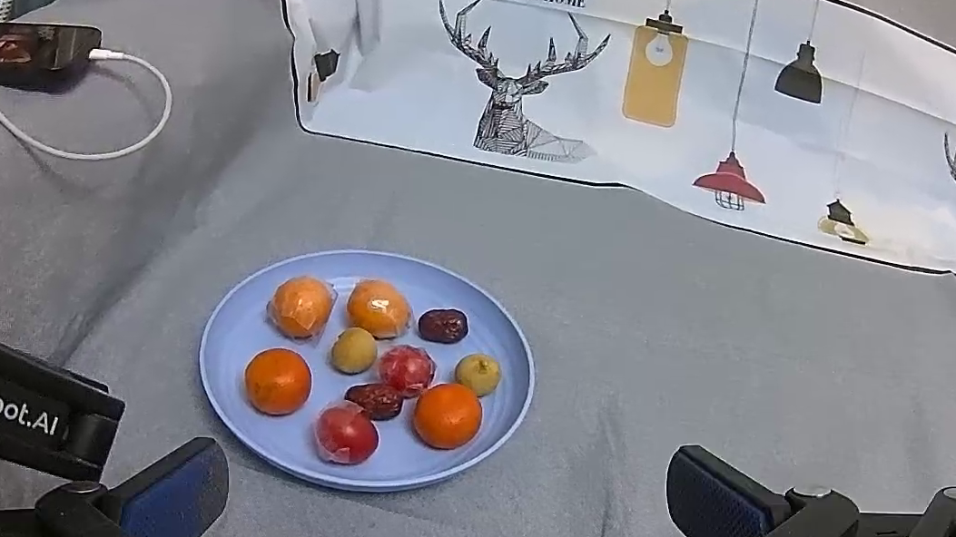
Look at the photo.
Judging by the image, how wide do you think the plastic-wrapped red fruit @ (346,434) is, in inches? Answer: 1.2 in
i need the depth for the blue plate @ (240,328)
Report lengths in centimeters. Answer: 41.9 cm
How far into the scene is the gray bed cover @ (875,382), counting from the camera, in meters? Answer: 0.463 m
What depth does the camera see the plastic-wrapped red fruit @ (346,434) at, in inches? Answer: 13.6 in
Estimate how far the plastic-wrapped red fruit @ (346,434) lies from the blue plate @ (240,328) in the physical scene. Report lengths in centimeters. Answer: 11.9 cm
